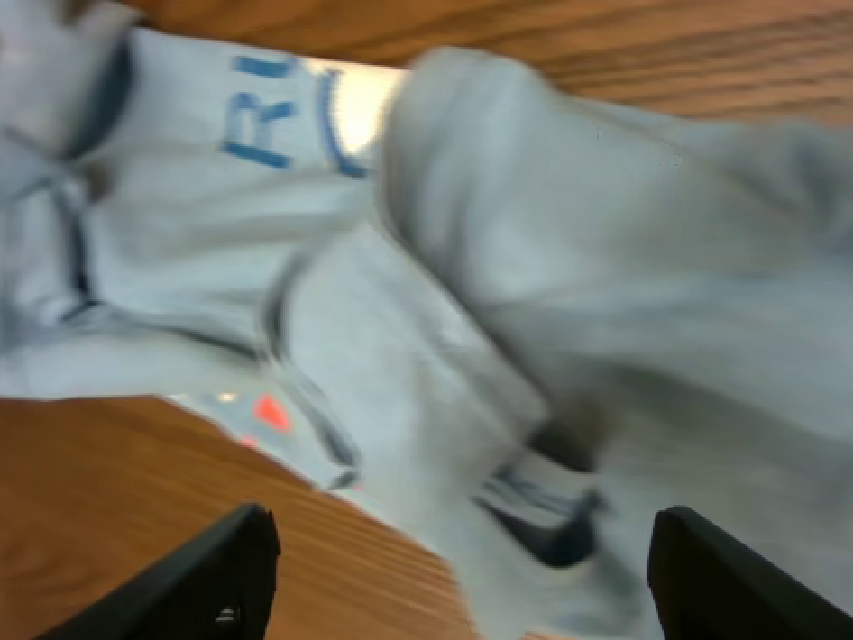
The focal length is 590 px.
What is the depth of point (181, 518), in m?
0.272
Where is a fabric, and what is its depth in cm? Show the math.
Pixel: (729, 296)
Edges: (469, 606), (539, 77)
Span in the image = √((539 - 469)² + (606 - 77)²) = 534 px
Actual span ≈ 15.4 cm
Depth = focal length · actual span / span in the image = 590 · 15.4 / 534 = 17.0 cm
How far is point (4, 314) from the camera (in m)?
0.207
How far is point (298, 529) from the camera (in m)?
0.244
